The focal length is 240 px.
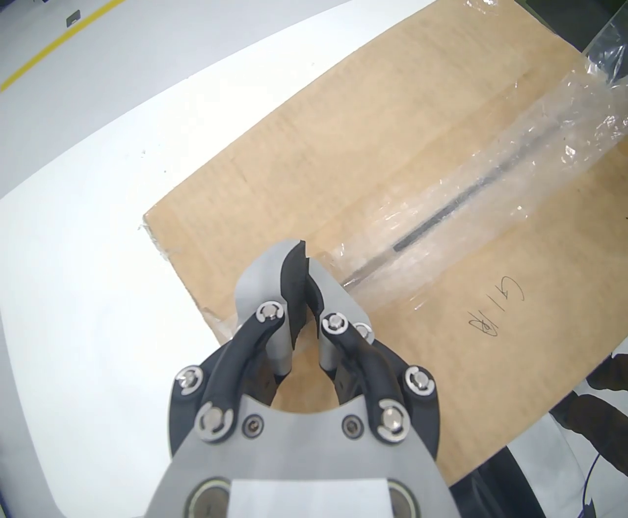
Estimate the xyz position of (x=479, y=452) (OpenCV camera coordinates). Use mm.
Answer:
(92, 101, 114)

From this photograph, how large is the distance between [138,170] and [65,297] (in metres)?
0.23

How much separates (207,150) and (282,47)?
0.20 m

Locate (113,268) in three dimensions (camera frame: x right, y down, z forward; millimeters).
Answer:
(-288, 10, 339)

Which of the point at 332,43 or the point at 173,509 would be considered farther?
the point at 332,43

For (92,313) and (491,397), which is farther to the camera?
(92,313)

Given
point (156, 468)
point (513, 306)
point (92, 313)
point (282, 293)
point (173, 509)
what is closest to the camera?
point (173, 509)

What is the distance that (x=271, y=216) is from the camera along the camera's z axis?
14.5cm

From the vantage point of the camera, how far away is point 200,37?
0.45 meters

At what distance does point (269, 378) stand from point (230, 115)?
0.38 meters

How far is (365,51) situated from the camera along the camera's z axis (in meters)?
0.15

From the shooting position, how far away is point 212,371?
0.254ft

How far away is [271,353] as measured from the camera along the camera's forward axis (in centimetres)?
8.7

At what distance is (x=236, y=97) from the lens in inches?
13.54

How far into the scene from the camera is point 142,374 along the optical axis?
315mm

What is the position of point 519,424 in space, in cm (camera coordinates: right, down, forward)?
(11.3, 8.6, 11.3)

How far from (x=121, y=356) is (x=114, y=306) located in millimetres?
72

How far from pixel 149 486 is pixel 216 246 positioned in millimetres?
391

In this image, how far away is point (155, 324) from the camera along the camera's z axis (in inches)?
12.64

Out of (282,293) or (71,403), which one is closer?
(282,293)

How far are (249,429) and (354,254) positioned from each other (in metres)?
0.10

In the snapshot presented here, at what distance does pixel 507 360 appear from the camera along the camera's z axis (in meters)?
0.12

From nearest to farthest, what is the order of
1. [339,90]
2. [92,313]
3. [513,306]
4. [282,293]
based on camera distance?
1. [282,293]
2. [513,306]
3. [339,90]
4. [92,313]
